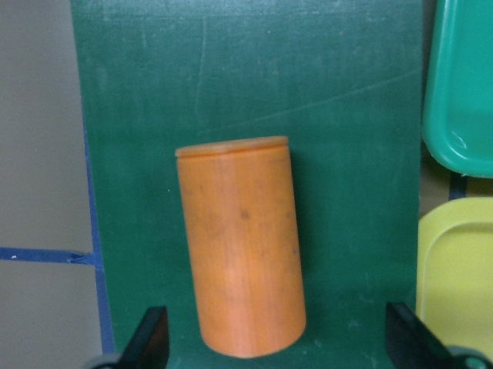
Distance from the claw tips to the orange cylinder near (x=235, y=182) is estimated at 7.1 cm.
